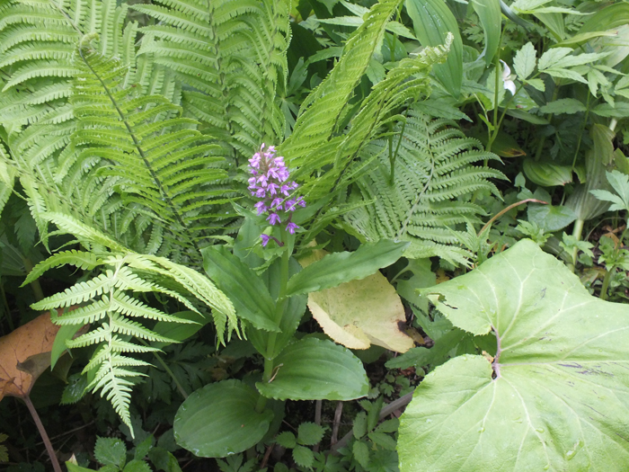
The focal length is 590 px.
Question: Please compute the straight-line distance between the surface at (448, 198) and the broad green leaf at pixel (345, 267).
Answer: ~19.8 centimeters

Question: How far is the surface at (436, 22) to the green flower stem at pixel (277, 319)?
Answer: ~34.3 centimeters

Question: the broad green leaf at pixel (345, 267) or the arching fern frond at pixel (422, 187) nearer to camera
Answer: the broad green leaf

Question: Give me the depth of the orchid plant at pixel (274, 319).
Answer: ~52.1 centimeters

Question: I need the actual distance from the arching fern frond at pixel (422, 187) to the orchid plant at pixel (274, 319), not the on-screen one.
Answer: ~24.3 centimeters

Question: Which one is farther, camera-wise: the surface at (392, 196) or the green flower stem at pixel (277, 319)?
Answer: the surface at (392, 196)

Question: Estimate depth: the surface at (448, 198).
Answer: ~64.8 centimeters

